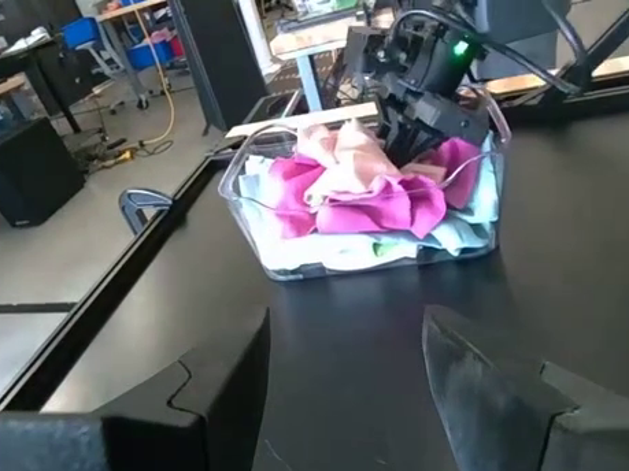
[request] How far forward of the tool tip is the pale pink towel seen at x=344, y=162, along the tool axis? Measure in centimeters.
[reply] 28.1 cm.
